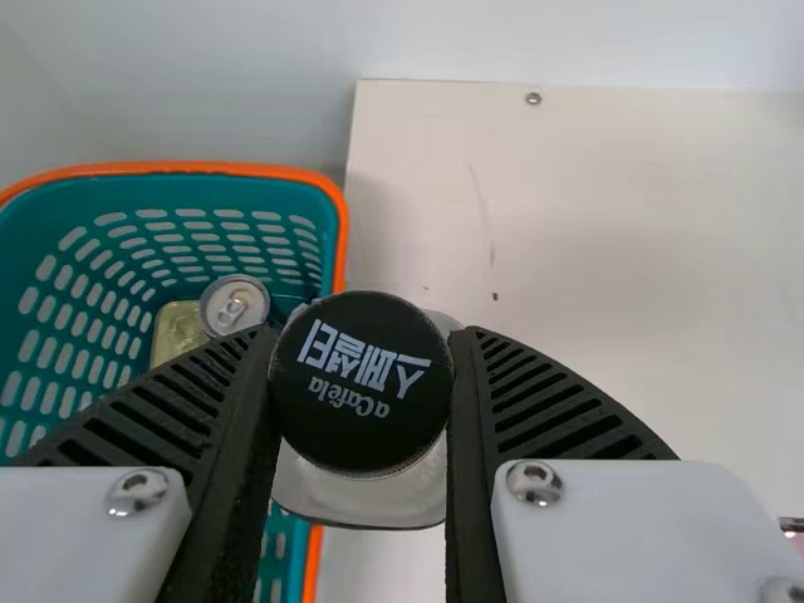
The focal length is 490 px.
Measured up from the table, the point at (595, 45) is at 4.6 centimetres.
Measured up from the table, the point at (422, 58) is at 3.0 centimetres.
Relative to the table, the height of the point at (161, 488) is 29.1 centimetres.
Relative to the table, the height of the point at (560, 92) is 0.0 centimetres.
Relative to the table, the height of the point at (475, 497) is 28.2 centimetres.
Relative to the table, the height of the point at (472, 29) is 5.9 centimetres.
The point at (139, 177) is 3.9 centimetres above the table.
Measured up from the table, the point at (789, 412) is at 0.0 centimetres.
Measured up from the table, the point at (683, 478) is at 29.0 centimetres.
